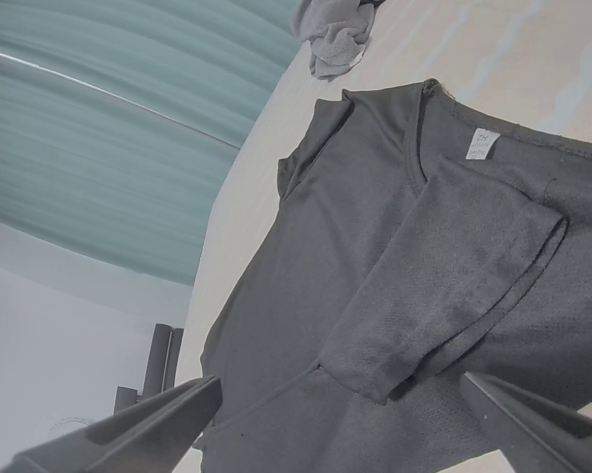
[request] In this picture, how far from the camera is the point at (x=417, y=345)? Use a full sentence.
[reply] Seen from the camera, the point at (x=417, y=345) lies at a depth of 11.5 cm.
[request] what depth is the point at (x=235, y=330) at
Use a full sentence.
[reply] The image puts the point at (x=235, y=330) at a depth of 40.1 cm.
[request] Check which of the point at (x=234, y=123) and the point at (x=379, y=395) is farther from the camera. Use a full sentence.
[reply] Of the point at (x=234, y=123) and the point at (x=379, y=395), the one farther from the camera is the point at (x=234, y=123).
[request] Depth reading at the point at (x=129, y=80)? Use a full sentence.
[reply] The range from the camera to the point at (x=129, y=80) is 141.9 cm.
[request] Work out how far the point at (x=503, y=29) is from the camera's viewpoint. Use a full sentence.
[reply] Measured from the camera, the point at (x=503, y=29) is 13.2 cm away.
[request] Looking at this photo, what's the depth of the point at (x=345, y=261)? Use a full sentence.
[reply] The z-distance from the camera to the point at (x=345, y=261) is 20.9 cm.
